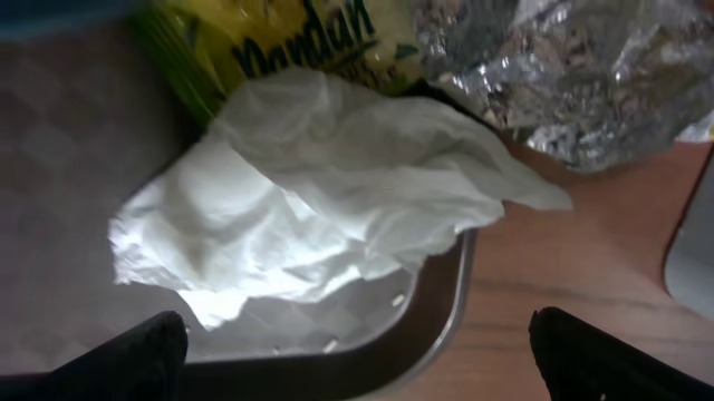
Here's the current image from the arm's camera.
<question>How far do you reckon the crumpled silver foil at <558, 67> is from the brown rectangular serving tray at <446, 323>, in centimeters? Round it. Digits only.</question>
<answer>10</answer>
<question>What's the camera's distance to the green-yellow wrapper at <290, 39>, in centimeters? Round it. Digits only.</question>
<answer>9</answer>
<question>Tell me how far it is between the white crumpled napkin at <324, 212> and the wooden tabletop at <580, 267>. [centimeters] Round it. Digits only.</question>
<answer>12</answer>
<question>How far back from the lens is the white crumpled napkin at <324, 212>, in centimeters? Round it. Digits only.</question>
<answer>10</answer>
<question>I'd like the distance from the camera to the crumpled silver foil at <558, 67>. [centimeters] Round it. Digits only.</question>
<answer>9</answer>
